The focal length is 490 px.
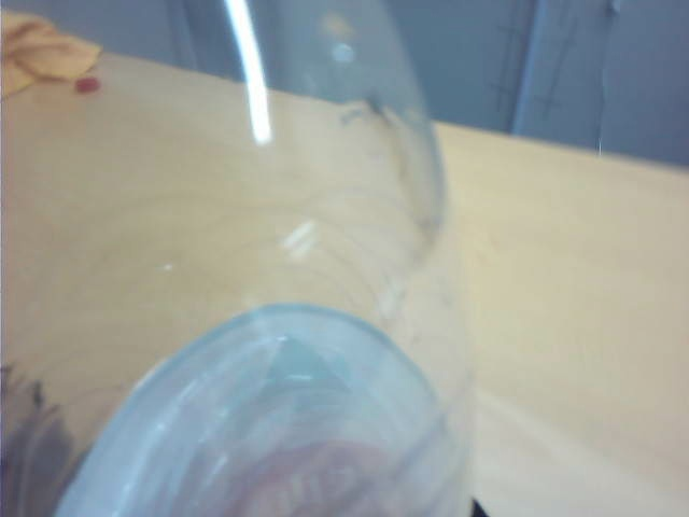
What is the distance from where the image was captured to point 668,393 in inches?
11.09

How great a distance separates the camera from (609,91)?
1487 millimetres

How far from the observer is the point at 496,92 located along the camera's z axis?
5.496ft

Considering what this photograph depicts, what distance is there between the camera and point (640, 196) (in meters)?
0.445

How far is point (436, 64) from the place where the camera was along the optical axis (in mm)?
1721

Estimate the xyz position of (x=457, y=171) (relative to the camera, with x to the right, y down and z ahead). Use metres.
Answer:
(0.107, -0.086, 0.494)

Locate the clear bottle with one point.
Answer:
(324, 324)

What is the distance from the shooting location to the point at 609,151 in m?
1.590

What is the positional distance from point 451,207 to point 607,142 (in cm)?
138.8

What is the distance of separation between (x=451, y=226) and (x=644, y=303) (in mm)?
153

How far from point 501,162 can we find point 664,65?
1.214 m

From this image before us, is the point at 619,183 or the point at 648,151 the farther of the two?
the point at 648,151

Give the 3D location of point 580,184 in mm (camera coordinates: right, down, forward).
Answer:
(217, -68, 464)

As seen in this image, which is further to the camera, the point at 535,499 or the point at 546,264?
the point at 546,264

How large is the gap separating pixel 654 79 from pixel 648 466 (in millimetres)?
1493

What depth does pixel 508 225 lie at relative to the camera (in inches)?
16.49

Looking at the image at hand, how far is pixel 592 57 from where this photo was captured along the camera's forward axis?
1461 millimetres

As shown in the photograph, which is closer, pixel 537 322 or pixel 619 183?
pixel 537 322
